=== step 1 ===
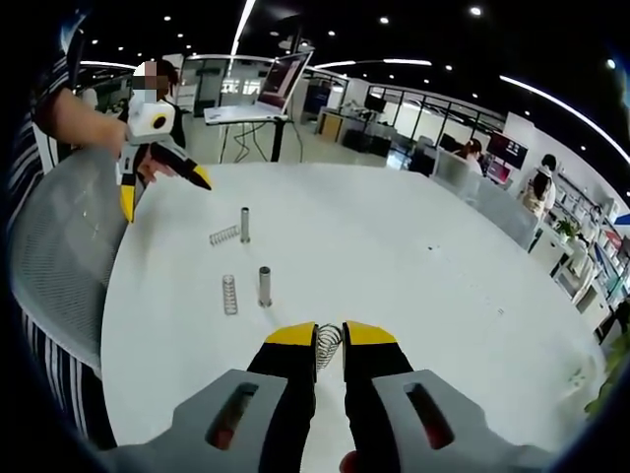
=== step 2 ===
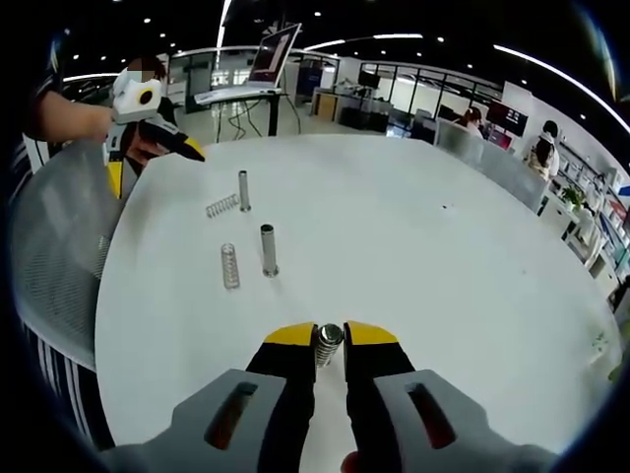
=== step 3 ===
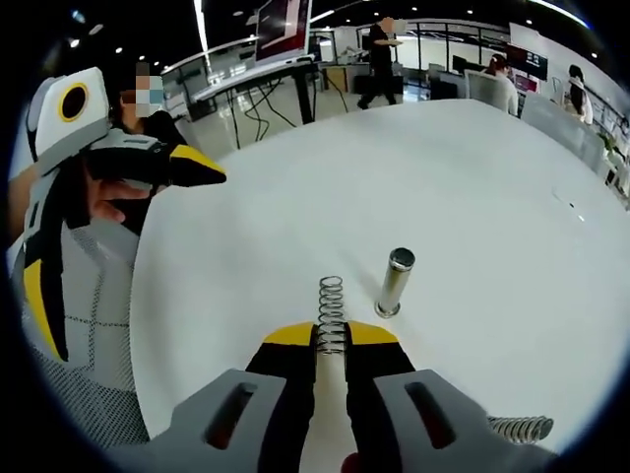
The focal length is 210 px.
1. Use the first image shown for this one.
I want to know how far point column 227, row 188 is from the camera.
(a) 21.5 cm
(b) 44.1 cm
(b) 44.1 cm
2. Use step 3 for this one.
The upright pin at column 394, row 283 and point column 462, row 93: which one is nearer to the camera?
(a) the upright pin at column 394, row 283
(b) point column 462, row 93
(a) the upright pin at column 394, row 283
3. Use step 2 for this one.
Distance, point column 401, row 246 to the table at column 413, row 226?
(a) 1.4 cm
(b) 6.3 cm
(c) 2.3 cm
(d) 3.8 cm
(b) 6.3 cm
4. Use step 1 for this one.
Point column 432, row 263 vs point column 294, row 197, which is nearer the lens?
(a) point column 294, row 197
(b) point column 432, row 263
(b) point column 432, row 263
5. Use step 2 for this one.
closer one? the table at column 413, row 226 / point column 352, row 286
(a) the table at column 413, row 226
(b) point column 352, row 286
(b) point column 352, row 286
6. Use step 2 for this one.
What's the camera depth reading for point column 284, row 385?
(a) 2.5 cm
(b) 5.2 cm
(b) 5.2 cm
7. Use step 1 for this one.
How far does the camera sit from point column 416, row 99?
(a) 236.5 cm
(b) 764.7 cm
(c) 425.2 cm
(c) 425.2 cm
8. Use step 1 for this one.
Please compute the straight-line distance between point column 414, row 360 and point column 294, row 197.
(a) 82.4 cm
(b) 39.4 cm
(b) 39.4 cm
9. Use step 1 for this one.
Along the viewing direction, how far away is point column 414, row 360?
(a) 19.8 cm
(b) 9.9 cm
(a) 19.8 cm
